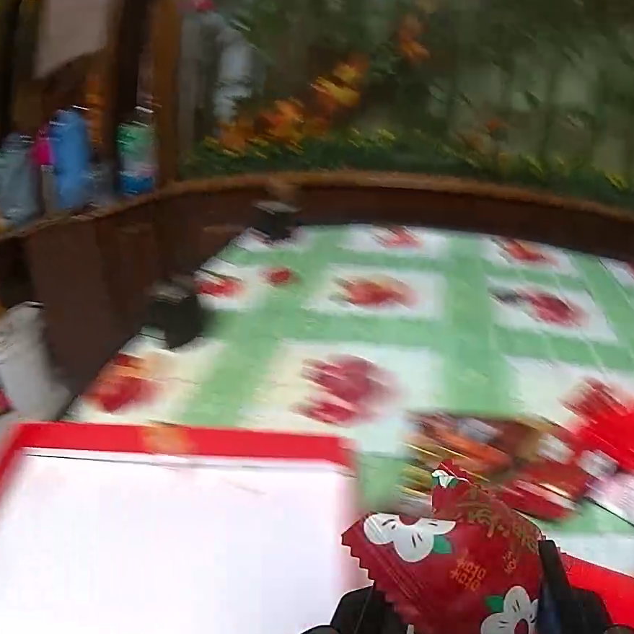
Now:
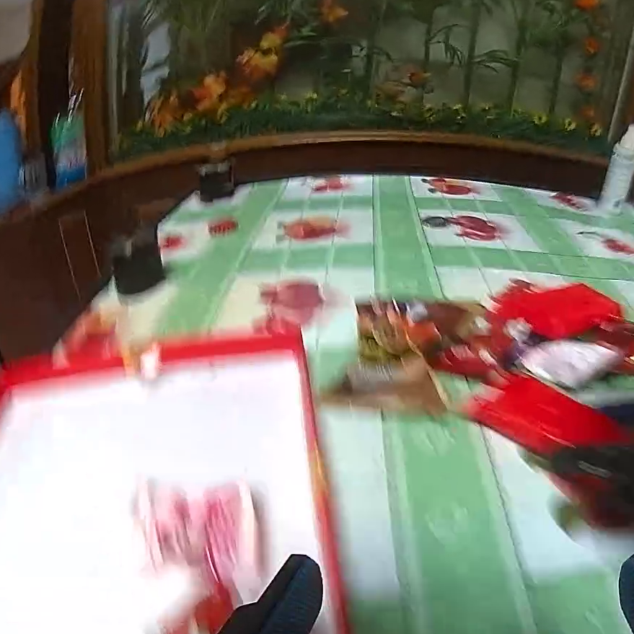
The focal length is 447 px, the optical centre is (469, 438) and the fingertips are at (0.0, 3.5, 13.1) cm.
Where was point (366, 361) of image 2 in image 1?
[418, 487]
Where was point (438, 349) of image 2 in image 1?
[502, 477]
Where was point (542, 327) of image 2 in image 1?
[620, 457]
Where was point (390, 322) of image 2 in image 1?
[450, 440]
